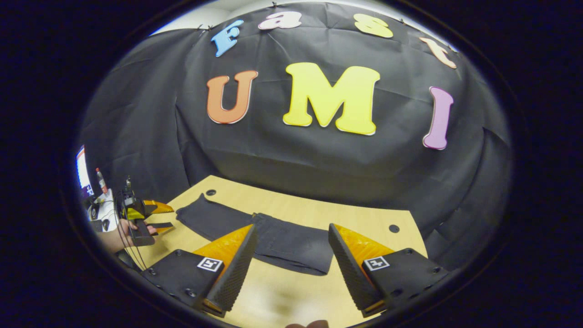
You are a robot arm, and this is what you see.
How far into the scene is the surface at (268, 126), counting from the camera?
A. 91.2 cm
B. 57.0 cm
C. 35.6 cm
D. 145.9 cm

B

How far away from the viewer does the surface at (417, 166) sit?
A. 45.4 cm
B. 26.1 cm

A

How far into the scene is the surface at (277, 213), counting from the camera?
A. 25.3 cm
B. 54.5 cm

B

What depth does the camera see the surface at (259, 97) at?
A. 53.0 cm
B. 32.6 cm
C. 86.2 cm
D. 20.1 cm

A

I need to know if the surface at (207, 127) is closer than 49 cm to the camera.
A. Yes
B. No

B

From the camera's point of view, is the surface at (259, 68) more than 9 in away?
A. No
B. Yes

B

